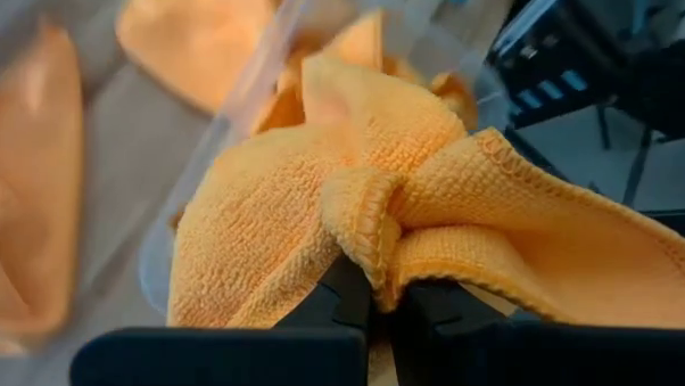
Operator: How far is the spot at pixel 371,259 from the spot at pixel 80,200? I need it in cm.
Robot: 32.0 cm
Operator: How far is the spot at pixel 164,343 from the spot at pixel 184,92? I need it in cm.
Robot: 33.9 cm
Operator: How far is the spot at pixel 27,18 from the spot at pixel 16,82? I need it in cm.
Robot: 5.9 cm
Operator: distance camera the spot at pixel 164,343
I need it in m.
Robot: 0.034 m
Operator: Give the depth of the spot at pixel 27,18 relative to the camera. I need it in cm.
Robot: 31.0 cm
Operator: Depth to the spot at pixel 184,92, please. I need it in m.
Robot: 0.331 m
